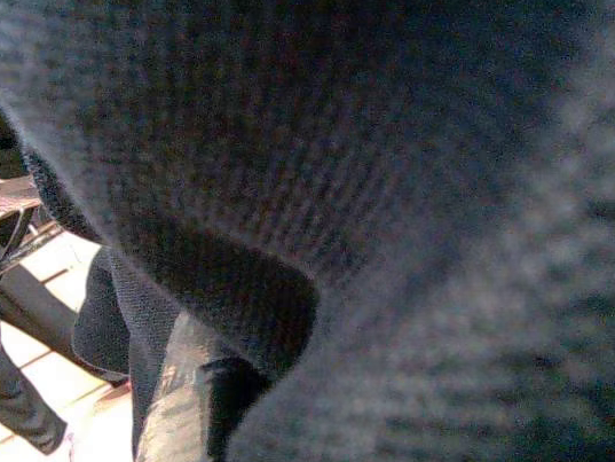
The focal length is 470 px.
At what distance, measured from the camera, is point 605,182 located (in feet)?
0.197

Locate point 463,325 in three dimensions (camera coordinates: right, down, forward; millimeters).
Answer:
(22, 13, 67)

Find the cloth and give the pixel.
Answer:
(347,171)

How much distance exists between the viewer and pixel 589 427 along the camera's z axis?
0.141 feet

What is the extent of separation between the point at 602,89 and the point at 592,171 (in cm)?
1.1

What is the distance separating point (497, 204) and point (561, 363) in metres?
0.023

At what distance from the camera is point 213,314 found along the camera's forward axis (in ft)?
0.212

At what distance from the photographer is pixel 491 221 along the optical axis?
6.7 centimetres

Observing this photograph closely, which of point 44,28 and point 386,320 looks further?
point 386,320

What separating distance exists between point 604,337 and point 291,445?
0.043 metres

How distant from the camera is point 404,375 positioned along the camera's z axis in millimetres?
70

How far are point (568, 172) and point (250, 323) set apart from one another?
0.049 m

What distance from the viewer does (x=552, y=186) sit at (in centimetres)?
6.3

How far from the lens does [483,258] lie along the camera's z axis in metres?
0.067

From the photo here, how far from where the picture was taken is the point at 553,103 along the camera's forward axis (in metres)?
0.065

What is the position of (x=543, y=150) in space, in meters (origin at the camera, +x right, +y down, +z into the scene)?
(0.034, -0.012, 0.066)
